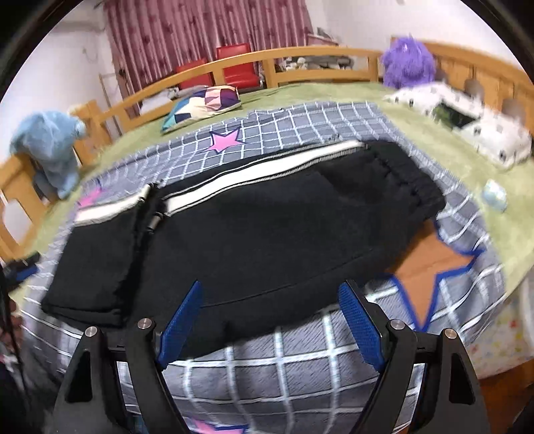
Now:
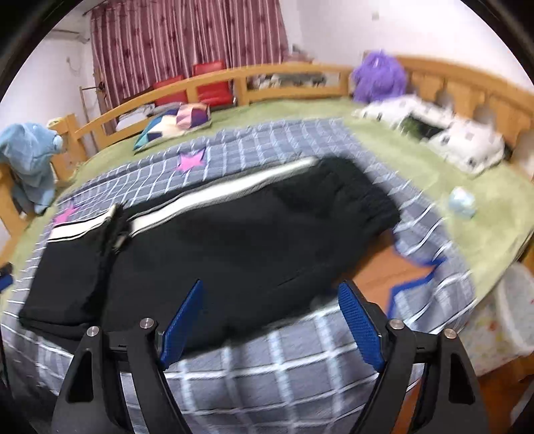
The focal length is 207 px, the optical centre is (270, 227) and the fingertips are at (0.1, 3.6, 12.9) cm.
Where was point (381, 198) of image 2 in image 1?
[431, 183]
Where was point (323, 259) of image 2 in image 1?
[371, 244]
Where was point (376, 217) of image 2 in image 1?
[426, 202]
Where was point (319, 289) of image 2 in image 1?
[371, 274]
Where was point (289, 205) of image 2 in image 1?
[335, 187]
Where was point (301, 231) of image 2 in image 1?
[351, 214]
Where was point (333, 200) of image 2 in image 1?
[384, 183]
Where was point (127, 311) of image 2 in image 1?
[160, 297]
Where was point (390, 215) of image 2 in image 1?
[439, 201]
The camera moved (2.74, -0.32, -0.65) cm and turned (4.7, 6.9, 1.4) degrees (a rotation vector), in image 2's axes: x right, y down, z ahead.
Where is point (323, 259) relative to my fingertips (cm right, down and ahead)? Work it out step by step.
In image 1: (371, 244)
Lens distortion: too large to triangulate
Estimated depth ~ 17.7 cm
Right of the camera = (x - centre x) * depth / focal length = (323 - 270) * 17.7 / 207 = 4.5 cm
Down from the camera = (y - centre y) * depth / focal length = (259 - 227) * 17.7 / 207 = 2.7 cm
Offset = (right, down, depth) - fingertips = (4.5, 2.7, 17.7) - (0.1, 3.6, 12.9) = (4.4, -0.9, 4.8) cm
Would the fingertips close on that exact spot? no
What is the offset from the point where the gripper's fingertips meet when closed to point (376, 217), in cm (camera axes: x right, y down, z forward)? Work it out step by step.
In image 1: (426, 202)
Lens distortion: too large to triangulate
Estimated depth ~ 19.1 cm
Right of the camera ~ 10.8 cm
Down from the camera ~ -1.1 cm
Offset = (right, down, depth) - fingertips = (10.8, -1.1, 19.1) - (0.1, 3.6, 12.9) = (10.7, -4.7, 6.2) cm
Would the fingertips close on that exact spot? no
